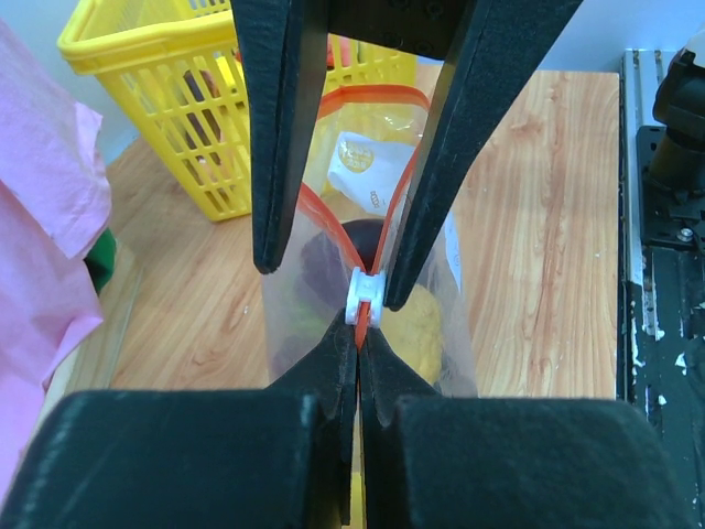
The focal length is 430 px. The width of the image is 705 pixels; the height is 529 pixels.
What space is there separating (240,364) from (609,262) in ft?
1.244

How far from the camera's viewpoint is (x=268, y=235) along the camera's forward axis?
0.342ft

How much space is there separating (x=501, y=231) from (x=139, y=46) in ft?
1.255

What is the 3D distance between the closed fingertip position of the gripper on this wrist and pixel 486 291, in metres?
0.306

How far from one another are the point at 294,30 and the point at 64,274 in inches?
14.20

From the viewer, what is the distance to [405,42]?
0.428ft

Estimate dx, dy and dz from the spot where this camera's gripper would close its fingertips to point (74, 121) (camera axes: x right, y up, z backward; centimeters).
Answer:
(-21.2, 12.8, -16.8)

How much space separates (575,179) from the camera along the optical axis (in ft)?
1.670

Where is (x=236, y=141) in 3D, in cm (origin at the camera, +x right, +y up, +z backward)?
(-12.6, 13.0, -44.0)

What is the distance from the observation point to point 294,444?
3.3cm

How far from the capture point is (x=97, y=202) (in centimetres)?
29.6

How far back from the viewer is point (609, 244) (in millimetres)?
443

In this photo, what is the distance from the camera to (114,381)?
419 mm

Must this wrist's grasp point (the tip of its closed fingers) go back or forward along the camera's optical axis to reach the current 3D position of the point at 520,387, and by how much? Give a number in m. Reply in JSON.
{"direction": "forward", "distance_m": 0.214}

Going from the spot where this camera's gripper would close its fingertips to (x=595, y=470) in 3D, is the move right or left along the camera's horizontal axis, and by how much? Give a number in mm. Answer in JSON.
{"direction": "right", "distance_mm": 18}

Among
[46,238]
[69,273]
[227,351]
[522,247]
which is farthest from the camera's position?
[522,247]

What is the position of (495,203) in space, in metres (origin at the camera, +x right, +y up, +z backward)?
(0.158, 0.076, -0.501)

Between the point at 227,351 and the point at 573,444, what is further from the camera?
the point at 227,351

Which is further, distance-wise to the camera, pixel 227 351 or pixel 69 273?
pixel 227 351

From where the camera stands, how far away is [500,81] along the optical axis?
0.264 feet

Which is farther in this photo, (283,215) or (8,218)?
(8,218)

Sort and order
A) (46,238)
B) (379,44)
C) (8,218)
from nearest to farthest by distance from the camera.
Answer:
1. (379,44)
2. (8,218)
3. (46,238)

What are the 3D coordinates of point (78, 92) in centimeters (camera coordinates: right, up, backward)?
(-41.2, 25.9, -62.4)

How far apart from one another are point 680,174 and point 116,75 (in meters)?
0.550

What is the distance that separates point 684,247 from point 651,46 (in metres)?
0.422

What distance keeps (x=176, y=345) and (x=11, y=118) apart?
0.251m

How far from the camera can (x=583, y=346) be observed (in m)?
0.379
